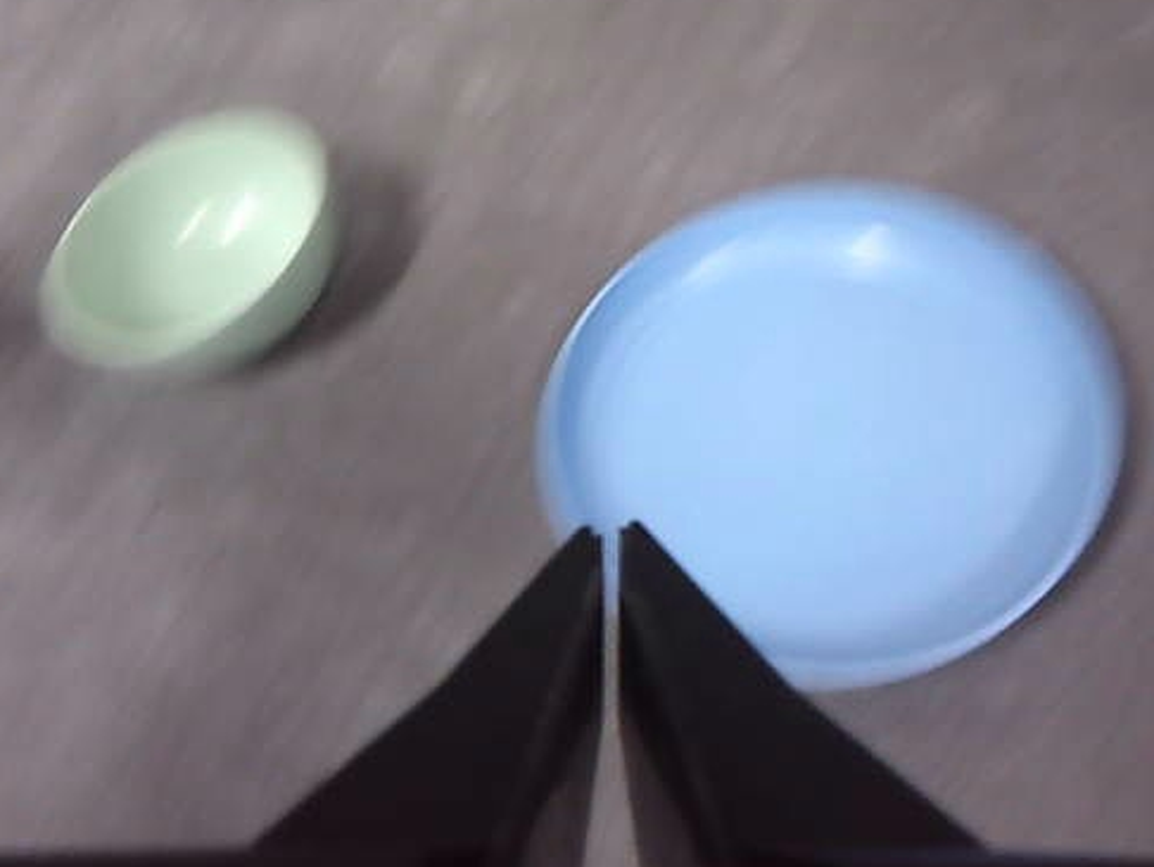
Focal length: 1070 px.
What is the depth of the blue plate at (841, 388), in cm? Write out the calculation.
Physical size ≈ 20.3 cm
Edge pixels: (619, 273), (1070, 564)
Apparent size = √((1070 − 619)² + (564 − 273)²) = 537 px
Depth = focal length × physical size / apparent size = 1070 × 20.3 / 537 = 40.4 cm
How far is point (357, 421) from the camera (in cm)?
47.3
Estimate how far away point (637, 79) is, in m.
0.549
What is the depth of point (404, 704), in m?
0.394
